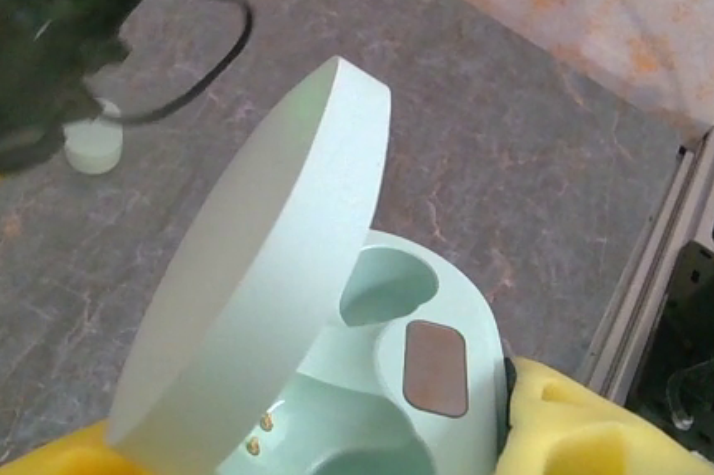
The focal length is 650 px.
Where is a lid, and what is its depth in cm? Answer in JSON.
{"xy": [262, 265], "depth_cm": 5.6}
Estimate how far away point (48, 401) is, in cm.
36.2
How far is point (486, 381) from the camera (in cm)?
8.4
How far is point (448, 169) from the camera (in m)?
0.57
